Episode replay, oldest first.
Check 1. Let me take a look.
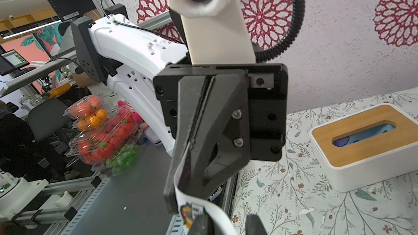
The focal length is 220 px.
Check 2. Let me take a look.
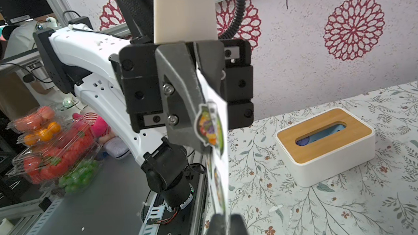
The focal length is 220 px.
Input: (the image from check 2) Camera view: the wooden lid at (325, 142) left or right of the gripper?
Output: right
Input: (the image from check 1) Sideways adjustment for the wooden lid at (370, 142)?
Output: right 10.4 in
